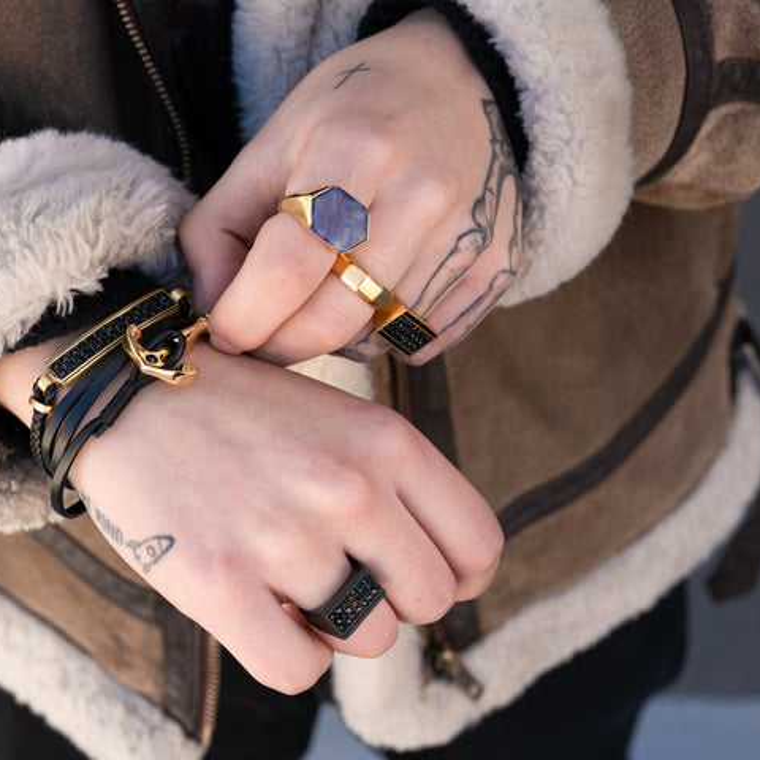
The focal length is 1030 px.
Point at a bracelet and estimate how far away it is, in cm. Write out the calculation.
Pixel: (102, 376)
Opposite edges: (35, 459), (186, 293)
Span in pixels = sqrt((186 - 35)^2 + (459 - 293)^2) = 224 px
Actual span: about 8.0 cm
Distance = focal length * actual span / span in pixels = 1030 * 8.0 / 224 = 36.8 cm
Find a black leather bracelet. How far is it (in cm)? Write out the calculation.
Pixel: (78, 406)
Opposite edges: (45, 467), (184, 320)
Span in pixels = sqrt((184 - 45)^2 + (467 - 320)^2) = 202 px
Actual span: about 7.2 cm
Distance = focal length * actual span / span in pixels = 1030 * 7.2 / 202 = 36.7 cm
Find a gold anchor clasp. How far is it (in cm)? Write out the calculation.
Pixel: (162, 355)
Opposite edges: (125, 352), (198, 368)
Span in pixels = sqrt((198 - 125)^2 + (368 - 352)^2) = 75 px
Actual span: about 2.6 cm
Distance = focal length * actual span / span in pixels = 1030 * 2.6 / 75 = 35.7 cm
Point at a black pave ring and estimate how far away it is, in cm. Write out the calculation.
Pixel: (347, 604)
Opposite edges: (319, 629), (374, 580)
Span in pixels = sqrt((374 - 319)^2 + (629 - 580)^2) = 74 px
Actual span: about 2.5 cm
Distance = focal length * actual span / span in pixels = 1030 * 2.5 / 74 = 34.8 cm
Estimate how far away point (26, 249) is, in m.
0.373
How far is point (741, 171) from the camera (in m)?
0.465
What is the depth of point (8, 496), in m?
0.417
